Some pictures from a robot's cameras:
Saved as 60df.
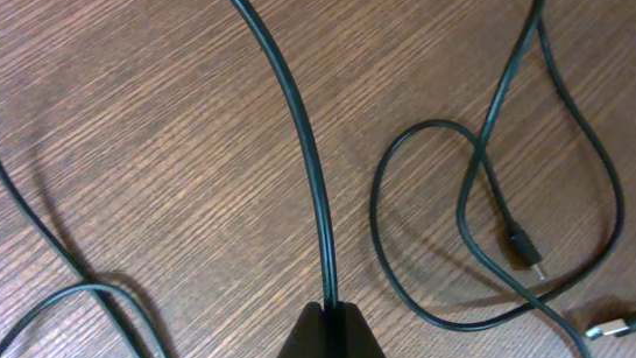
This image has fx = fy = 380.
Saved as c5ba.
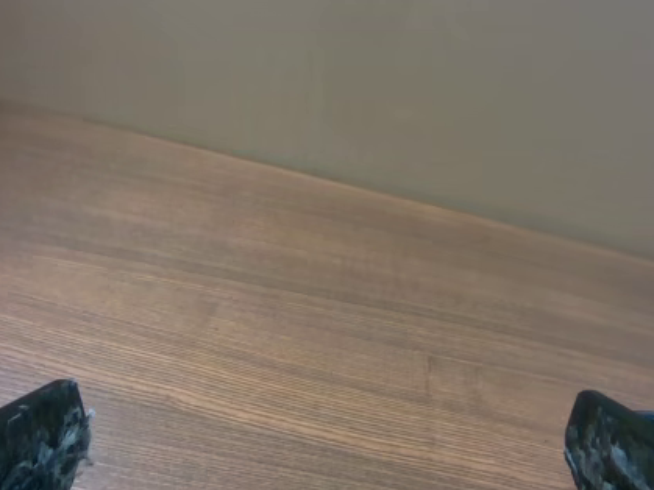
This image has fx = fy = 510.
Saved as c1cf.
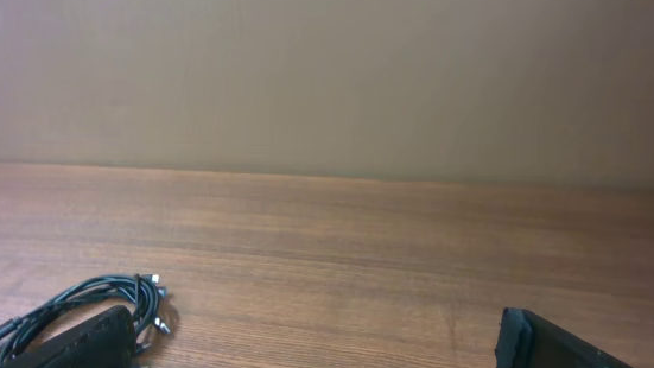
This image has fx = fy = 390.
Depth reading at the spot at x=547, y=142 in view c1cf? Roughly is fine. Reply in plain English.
Somewhere near 582 millimeters.
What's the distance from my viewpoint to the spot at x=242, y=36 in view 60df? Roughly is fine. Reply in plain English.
Around 196 millimeters.
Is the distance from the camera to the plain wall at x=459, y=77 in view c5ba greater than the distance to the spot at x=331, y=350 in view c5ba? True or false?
True
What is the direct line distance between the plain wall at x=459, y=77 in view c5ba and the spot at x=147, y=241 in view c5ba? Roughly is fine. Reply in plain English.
~378 millimeters
